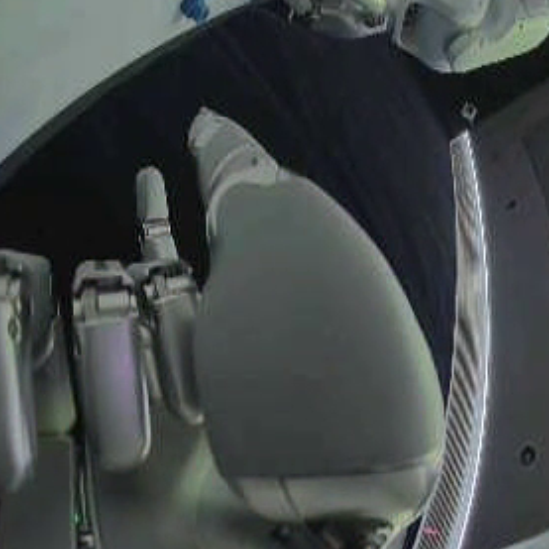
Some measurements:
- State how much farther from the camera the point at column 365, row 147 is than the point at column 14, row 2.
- 109.8 cm.
